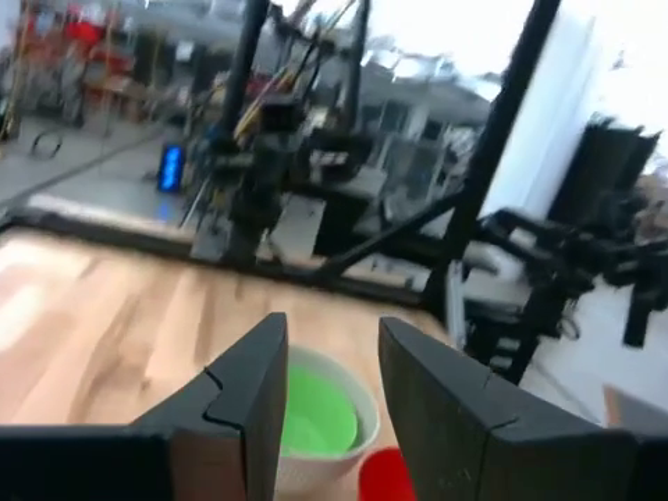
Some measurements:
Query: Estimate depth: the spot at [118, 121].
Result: 435.6 centimeters.
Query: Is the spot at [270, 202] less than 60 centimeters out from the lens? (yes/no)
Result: No.
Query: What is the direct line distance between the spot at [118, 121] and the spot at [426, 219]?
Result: 441.0 centimeters.
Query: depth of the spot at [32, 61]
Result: 412.4 centimeters.
